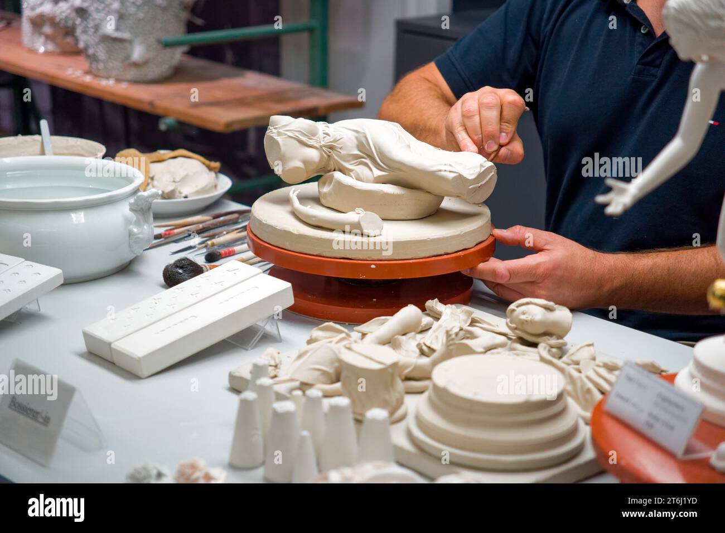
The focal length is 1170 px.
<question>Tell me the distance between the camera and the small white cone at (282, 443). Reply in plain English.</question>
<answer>The small white cone at (282, 443) sits 1.11 m from the camera.</answer>
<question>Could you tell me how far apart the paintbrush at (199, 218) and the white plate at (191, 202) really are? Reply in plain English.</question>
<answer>Going straight from the paintbrush at (199, 218) to the white plate at (191, 202) covers 0.03 m.</answer>
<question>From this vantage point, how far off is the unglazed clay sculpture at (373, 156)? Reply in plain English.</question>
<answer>From the look of it, the unglazed clay sculpture at (373, 156) is 1.42 m from the camera.</answer>
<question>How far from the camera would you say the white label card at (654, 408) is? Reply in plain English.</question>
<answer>The white label card at (654, 408) sits 1.06 m from the camera.</answer>
